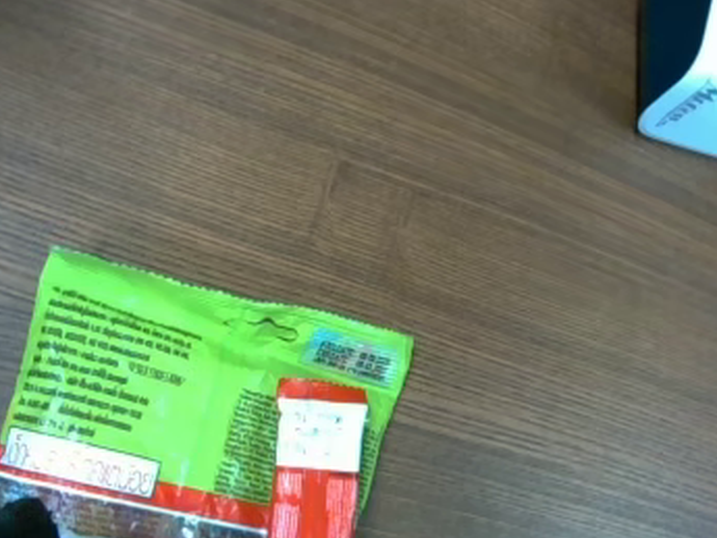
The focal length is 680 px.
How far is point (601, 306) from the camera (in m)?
0.34
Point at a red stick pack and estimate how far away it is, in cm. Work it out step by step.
Location: (321, 431)
Edges: (271, 522), (351, 530)
Size in pixels = sqrt((351 - 271)^2 + (530 - 522)^2) = 80 px
Real size: about 2.8 cm
Distance = focal length * real size / size in pixels = 680 * 2.8 / 80 = 23.8 cm
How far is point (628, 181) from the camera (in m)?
0.36
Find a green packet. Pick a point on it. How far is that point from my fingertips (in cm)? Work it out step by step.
Where the fingertips would meet: pixel (391, 535), depth: about 9.5 cm
Green packet: pixel (158, 356), depth: about 23.6 cm
Forward = object depth - fingertip depth = 23.6 - 9.5 = 14.1 cm
Right of the fingertips: about -8.3 cm
Down from the fingertips: about -1.3 cm
Straight-line distance = sqrt(forward^2 + right^2 + down^2) = sqrt(14.1^2 + (-8.3)^2 + (-1.3)^2) = 16.4 cm
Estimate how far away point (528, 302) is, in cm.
32.3
